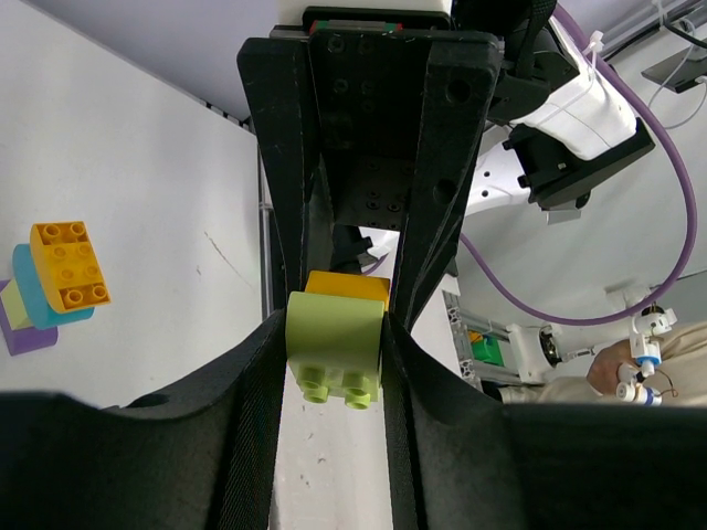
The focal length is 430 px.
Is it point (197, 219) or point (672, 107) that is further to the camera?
point (672, 107)

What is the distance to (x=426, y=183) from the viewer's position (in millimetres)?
144

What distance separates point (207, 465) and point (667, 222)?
6.067 feet

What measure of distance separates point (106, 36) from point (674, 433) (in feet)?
2.288

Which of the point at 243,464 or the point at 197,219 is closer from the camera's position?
the point at 243,464

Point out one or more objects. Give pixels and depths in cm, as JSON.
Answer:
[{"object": "lime green brick", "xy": [335, 346], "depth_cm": 13.7}, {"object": "yellow brick", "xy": [349, 285], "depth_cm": 15.6}]

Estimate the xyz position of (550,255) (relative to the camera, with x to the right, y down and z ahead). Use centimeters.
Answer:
(76.6, -4.7, 165.9)

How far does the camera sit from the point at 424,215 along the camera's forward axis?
148mm

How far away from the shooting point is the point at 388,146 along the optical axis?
0.165 m

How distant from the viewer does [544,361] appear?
108.8cm

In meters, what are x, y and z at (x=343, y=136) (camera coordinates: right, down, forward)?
(-0.003, -0.050, 0.163)

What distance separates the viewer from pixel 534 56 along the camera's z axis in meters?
0.231

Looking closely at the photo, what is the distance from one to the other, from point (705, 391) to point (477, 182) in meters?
0.815

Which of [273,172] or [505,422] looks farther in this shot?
[273,172]

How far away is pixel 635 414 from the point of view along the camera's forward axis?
34 millimetres

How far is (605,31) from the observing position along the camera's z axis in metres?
0.662

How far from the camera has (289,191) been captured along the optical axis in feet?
0.509

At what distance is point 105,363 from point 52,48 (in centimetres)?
36.1
